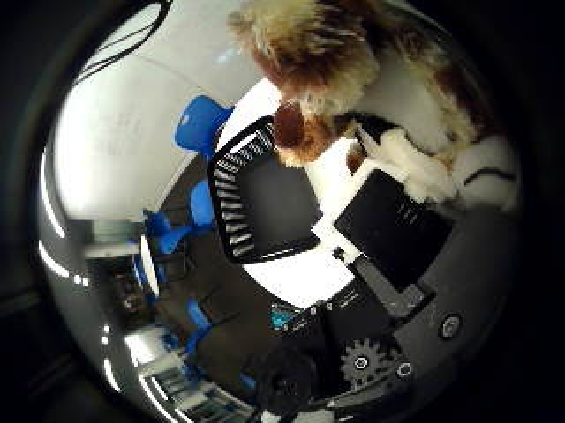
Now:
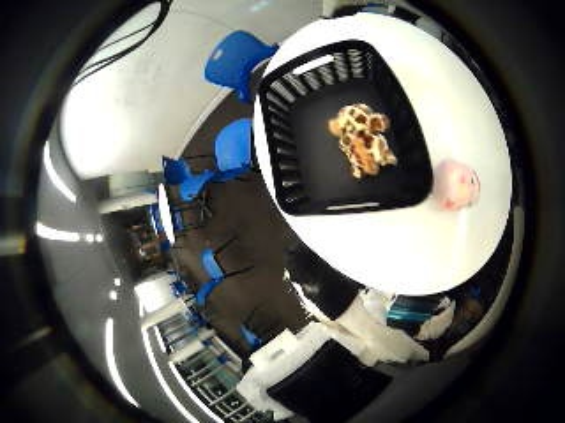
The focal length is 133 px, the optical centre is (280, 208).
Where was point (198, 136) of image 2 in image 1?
[177, 189]
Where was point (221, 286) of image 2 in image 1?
[210, 335]
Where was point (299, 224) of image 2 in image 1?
[254, 272]
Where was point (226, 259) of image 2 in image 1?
[212, 309]
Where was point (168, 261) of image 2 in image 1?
[154, 314]
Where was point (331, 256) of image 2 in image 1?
[283, 293]
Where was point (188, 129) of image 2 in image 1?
[167, 181]
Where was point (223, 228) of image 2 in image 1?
[205, 278]
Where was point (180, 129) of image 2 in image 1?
[160, 181]
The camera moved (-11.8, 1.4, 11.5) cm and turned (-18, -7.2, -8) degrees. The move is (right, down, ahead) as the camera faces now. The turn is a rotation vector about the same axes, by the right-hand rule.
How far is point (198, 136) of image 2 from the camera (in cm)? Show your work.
Match in image 1: (177, 189)
Lens distortion: too large to triangulate
Depth ≈ 221.4 cm
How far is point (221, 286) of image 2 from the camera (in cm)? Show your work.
Match in image 1: (210, 335)
Lens distortion: too large to triangulate
Depth ≈ 259.1 cm
